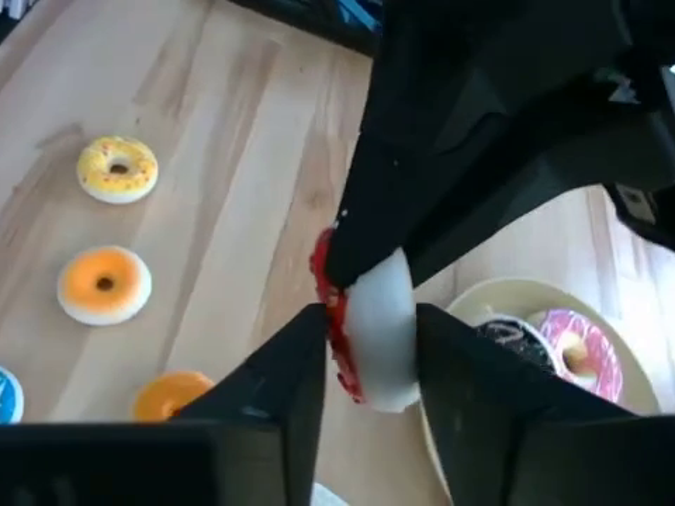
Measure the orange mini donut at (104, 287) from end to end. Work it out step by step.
Actual size ≈ 4.6 cm
Edges: (104, 246), (104, 325)
Size in pixels = 325 - 246 = 79 px
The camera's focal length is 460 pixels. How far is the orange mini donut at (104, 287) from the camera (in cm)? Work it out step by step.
Distance = focal length * actual size / size in pixels = 460 * 4.6 / 79 = 26.8 cm
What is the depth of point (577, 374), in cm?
32.4
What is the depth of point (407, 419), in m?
0.300
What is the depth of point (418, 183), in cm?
9.5
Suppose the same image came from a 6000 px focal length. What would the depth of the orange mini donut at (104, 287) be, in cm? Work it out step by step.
Distance = focal length * actual size / size in pixels = 6000 * 4.6 / 79 = 349.4 cm
